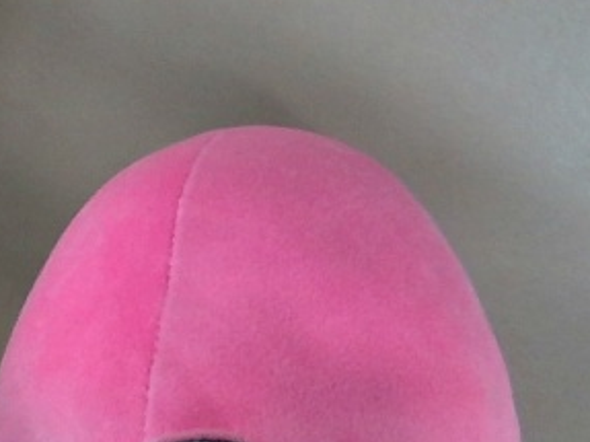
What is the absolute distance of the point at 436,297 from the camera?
18.7 centimetres

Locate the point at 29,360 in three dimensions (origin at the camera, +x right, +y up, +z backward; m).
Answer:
(-0.061, -0.032, -0.179)

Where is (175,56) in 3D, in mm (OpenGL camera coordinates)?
(-61, 84, -411)

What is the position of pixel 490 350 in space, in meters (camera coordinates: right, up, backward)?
(0.047, -0.031, -0.192)

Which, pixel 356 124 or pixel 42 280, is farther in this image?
pixel 356 124

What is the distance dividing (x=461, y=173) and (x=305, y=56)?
0.094 m

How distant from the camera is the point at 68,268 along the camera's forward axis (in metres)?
0.193

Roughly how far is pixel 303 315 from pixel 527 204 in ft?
0.747

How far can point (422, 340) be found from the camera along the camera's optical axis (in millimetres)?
180

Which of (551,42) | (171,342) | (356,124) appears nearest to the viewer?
(171,342)

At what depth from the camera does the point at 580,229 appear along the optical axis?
0.373 meters

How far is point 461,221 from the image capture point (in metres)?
0.386

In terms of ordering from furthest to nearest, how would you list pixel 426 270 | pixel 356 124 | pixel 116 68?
pixel 116 68
pixel 356 124
pixel 426 270

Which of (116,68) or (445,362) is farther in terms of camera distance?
(116,68)

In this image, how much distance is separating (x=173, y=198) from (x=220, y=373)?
53 millimetres

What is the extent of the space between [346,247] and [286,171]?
31 mm

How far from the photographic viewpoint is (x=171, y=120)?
0.416 meters

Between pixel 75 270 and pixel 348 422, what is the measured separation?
0.076m

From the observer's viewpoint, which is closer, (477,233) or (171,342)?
(171,342)

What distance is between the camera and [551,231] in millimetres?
376

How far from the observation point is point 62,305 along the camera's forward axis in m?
0.185

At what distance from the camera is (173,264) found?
184 millimetres
